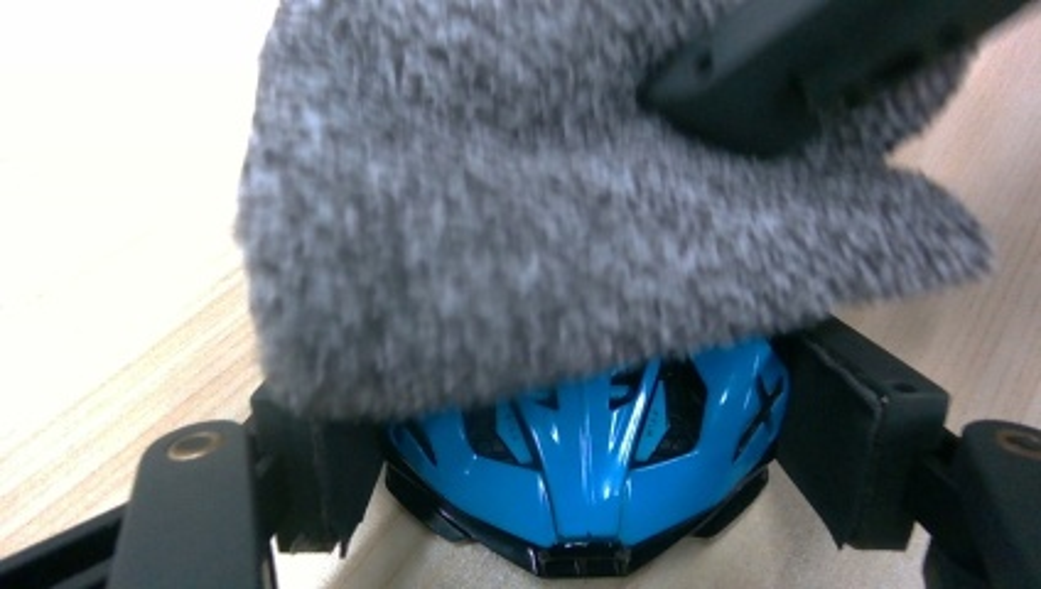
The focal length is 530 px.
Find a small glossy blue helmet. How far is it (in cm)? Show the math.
Position in the image: (573, 474)
Edge pixels: (425, 520), (777, 432)
Span in pixels = √((777 - 425)² + (520 - 432)²) = 363 px
True span ≈ 5.4 cm
Distance = focal length · true span / span in pixels = 530 · 5.4 / 363 = 7.9 cm
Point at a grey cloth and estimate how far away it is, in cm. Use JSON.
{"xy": [504, 241], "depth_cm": 6.2}
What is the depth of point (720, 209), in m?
0.069
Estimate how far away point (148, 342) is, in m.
0.113
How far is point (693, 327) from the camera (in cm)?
6.6
